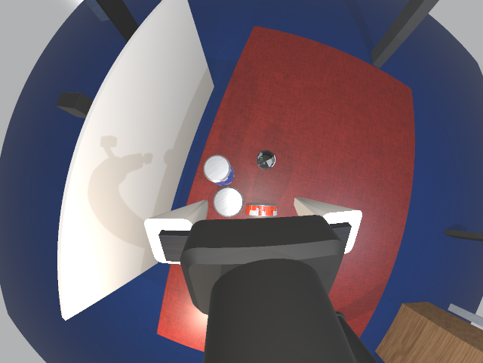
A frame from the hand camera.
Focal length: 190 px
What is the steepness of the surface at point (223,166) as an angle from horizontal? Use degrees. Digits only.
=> 0
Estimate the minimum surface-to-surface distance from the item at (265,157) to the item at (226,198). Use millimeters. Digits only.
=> 89
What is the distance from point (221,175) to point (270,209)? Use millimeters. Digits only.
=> 148
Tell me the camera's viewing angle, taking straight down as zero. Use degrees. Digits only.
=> 6
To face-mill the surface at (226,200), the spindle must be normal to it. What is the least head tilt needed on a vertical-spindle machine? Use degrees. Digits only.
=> 0
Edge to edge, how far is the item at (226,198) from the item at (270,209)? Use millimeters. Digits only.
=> 7
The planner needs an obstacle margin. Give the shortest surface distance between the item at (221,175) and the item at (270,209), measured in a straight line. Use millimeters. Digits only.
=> 75
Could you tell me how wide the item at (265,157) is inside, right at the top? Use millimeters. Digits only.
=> 49
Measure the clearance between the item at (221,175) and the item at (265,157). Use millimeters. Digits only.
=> 70
